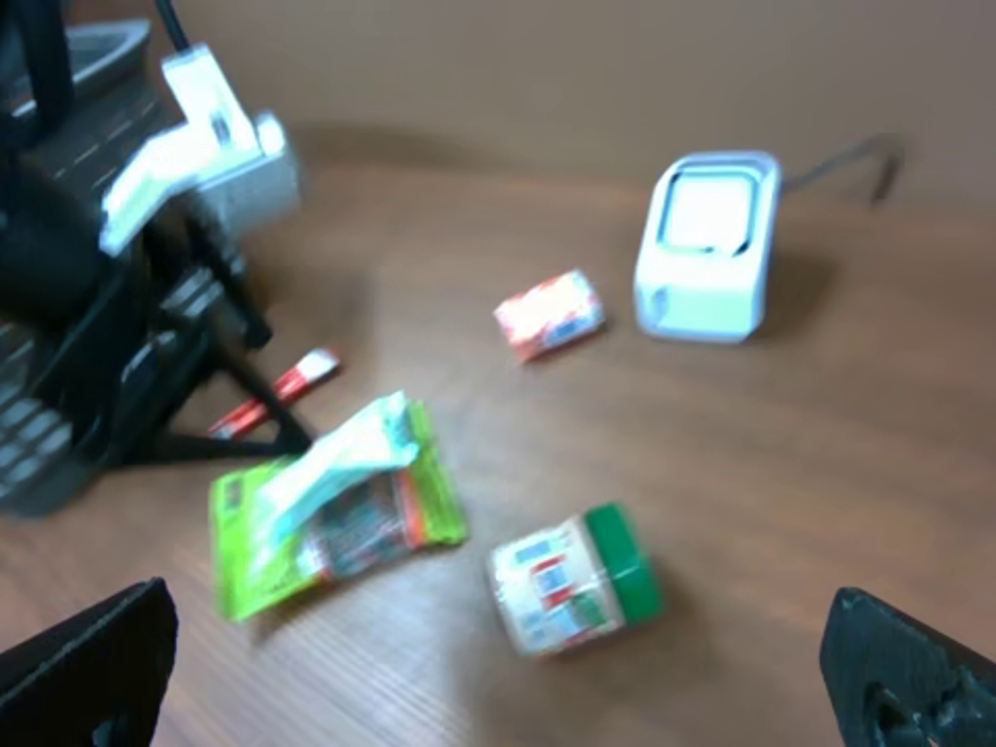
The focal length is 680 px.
**Question:** left or right of the gripper, the green lid at pixel [623, 559]? Tell me briefly.
**Answer:** Right for the green lid at pixel [623, 559].

**Question:** If we only count the gripper's forward direction, how far is the green lid at pixel [623, 559] from the fingertips? Tell me briefly.
**Answer:** About 21.1 cm along the axis.

